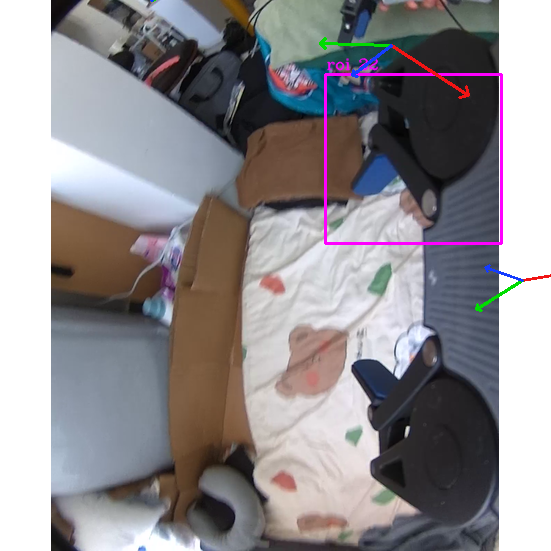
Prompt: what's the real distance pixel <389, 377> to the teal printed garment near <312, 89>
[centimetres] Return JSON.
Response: {"estimate_cm": 69.3}

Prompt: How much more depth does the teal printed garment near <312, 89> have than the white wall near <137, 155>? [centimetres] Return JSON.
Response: {"estimate_cm": 11.6}

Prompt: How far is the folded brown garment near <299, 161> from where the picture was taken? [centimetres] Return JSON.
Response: {"estimate_cm": 56.3}

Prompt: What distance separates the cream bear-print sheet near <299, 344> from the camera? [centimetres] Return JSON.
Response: {"estimate_cm": 60.5}

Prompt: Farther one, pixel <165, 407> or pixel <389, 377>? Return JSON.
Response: {"estimate": "pixel <165, 407>"}

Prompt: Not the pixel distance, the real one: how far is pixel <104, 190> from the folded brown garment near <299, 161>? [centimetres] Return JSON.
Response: {"estimate_cm": 48.6}

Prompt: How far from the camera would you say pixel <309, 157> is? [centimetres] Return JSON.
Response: {"estimate_cm": 55.8}

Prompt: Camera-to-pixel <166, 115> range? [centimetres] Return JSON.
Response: {"estimate_cm": 45.5}

